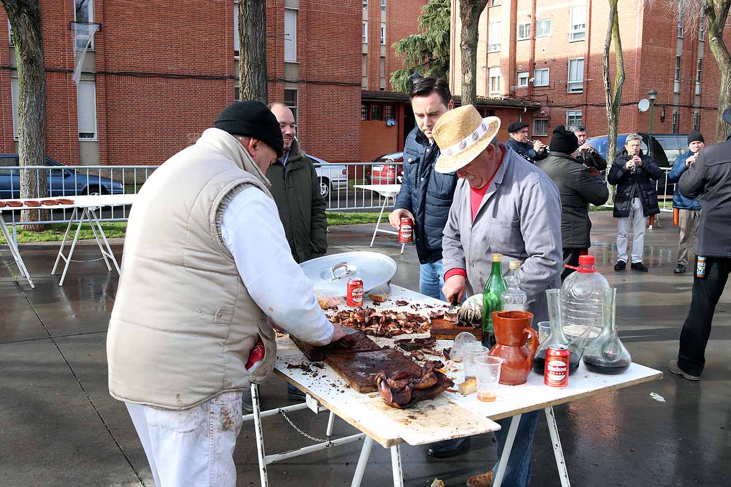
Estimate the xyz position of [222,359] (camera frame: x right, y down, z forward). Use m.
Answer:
(-0.51, 0.41, 2.31)

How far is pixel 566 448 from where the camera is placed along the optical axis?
4.15m

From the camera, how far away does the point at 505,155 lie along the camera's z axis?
3246mm

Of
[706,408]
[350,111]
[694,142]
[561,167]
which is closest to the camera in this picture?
[706,408]

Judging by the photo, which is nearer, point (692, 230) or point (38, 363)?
point (38, 363)

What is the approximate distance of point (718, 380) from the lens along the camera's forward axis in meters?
5.41

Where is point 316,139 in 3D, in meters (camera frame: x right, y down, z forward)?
(-2.06, -4.39, 27.23)

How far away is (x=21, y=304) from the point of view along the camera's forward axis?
748cm

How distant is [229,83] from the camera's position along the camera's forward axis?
82.4 feet

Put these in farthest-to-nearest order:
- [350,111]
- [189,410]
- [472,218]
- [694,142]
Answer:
[350,111], [694,142], [472,218], [189,410]

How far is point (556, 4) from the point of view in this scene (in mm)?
37969

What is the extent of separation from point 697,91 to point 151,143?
102 ft

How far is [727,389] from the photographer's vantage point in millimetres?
5223

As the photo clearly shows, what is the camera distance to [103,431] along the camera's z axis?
4.31 m

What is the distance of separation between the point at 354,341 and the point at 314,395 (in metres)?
0.47

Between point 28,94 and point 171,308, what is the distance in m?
12.4

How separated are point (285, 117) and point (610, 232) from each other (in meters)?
11.5

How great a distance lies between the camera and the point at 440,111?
14.2 feet

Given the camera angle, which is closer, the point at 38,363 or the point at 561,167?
the point at 38,363

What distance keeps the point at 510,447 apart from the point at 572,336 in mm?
626

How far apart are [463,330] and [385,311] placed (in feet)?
1.87

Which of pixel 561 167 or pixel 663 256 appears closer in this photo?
pixel 561 167

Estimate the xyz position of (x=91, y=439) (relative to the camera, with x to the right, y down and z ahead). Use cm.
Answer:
(-177, 127, 418)
